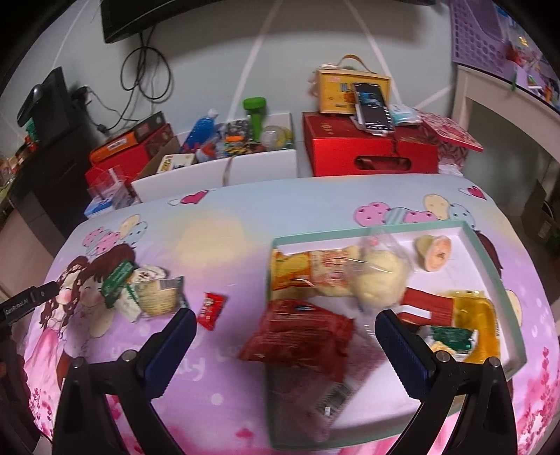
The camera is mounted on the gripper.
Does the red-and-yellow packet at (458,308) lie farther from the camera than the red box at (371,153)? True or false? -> False
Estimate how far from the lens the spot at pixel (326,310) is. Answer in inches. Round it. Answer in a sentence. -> The z-distance from the camera to the spot at pixel (326,310) is 7 inches.
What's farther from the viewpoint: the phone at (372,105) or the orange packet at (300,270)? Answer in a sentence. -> Looking at the phone at (372,105) and the orange packet at (300,270), the one further back is the phone.
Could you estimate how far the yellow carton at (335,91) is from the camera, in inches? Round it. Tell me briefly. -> The yellow carton at (335,91) sits 18 inches from the camera.
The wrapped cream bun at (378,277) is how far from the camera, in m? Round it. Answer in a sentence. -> The wrapped cream bun at (378,277) lies at roughly 0.18 metres from the camera.
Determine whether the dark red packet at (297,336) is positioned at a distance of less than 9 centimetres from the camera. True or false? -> False
